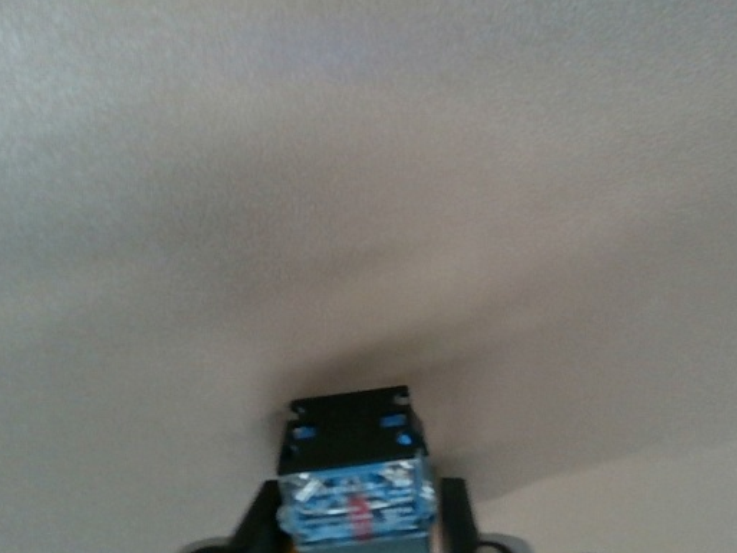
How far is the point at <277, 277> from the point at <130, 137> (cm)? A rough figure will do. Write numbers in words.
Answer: four centimetres
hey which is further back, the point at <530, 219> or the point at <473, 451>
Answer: the point at <473, 451>
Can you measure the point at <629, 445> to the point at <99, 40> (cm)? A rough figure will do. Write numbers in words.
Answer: seventeen centimetres
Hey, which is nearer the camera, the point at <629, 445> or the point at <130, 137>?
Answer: the point at <130, 137>
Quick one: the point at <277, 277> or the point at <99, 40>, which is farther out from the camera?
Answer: the point at <277, 277>
